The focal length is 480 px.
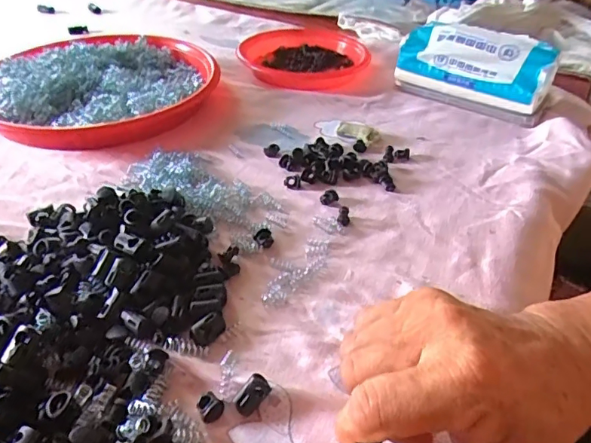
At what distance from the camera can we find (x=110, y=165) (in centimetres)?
42.9

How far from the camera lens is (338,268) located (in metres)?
0.336

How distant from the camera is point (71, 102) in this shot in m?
0.486

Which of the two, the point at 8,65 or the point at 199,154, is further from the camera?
the point at 8,65

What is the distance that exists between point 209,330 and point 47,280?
105 millimetres

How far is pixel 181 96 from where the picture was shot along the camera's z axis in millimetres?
488

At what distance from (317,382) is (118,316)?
0.395 feet

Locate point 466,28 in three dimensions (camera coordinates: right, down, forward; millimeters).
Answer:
(198, -224, 558)

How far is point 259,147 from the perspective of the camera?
18.14 inches

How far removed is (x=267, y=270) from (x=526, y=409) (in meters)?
0.186

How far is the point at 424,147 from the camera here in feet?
1.556

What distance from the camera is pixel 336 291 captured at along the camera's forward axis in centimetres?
31.8

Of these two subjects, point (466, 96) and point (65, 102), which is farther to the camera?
point (466, 96)

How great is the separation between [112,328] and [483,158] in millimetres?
362

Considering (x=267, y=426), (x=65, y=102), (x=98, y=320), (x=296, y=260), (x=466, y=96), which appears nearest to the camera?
(x=267, y=426)

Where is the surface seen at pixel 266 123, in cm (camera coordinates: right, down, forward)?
(-3.1, -10.3, 50.9)

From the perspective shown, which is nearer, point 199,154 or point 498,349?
point 498,349

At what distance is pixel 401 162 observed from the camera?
0.449m

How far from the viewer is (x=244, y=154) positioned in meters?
0.452

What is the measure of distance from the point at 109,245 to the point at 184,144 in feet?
0.585

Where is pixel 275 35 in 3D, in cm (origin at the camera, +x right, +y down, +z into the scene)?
(-3.0, -27.9, 72.2)

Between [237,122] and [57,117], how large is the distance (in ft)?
0.565

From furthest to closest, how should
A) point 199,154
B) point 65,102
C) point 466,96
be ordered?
1. point 466,96
2. point 65,102
3. point 199,154
